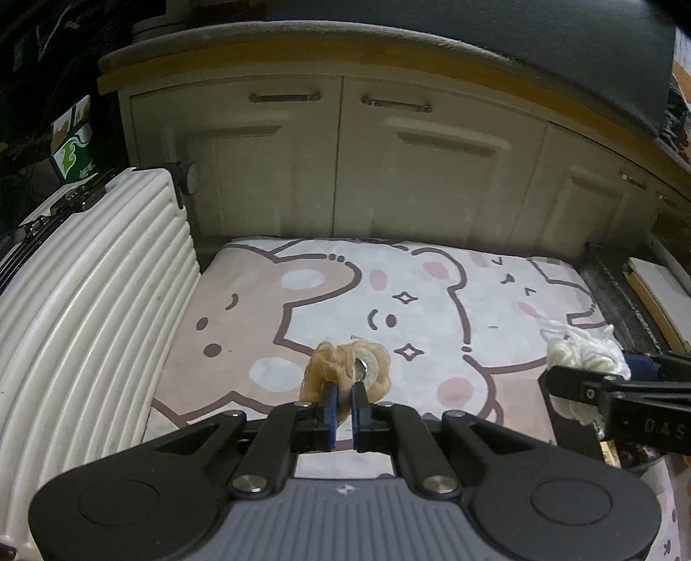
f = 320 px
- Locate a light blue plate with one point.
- Not in the image
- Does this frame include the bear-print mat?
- Yes
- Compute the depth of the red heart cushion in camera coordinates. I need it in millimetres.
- Can't see any red heart cushion
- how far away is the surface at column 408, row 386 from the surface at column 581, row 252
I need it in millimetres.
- 555 mm
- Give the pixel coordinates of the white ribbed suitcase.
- column 87, row 311
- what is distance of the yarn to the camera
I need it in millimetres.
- 150 mm
